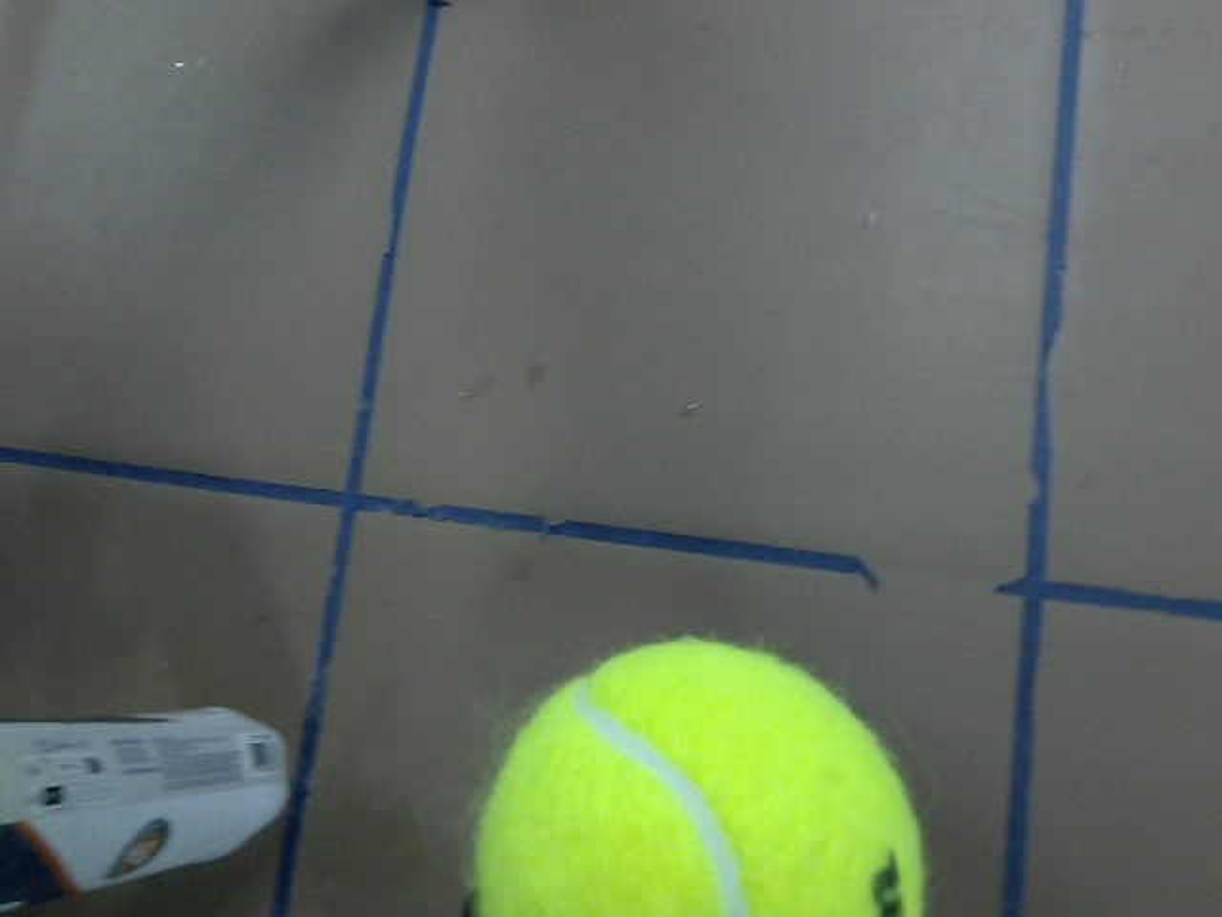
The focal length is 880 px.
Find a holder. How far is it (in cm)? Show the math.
Location: (134, 784)
Opposite edges: (135, 719), (147, 877)
Size in the image = sqrt((147 - 135)^2 + (877 - 719)^2) = 158 px
True size: about 7.5 cm
Distance from the camera = focal length * true size / size in the image = 880 * 7.5 / 158 = 41.8 cm
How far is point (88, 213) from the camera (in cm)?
62.7
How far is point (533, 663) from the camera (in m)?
0.510
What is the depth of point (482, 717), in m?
0.511
